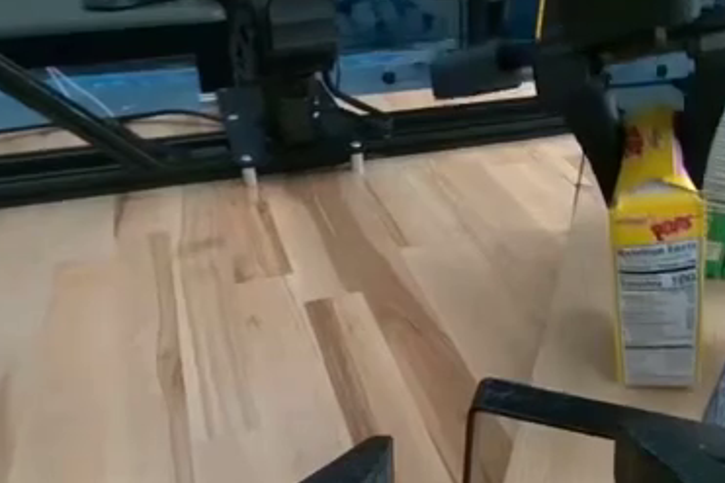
Operator: Is the yellow cereal box at (657, 263) within 4.2 cm of the gripper's line of approach?
Robot: No.
Operator: Estimate depth: the yellow cereal box at (657, 263). (Unit: centimetres)
Robot: ~30 cm.
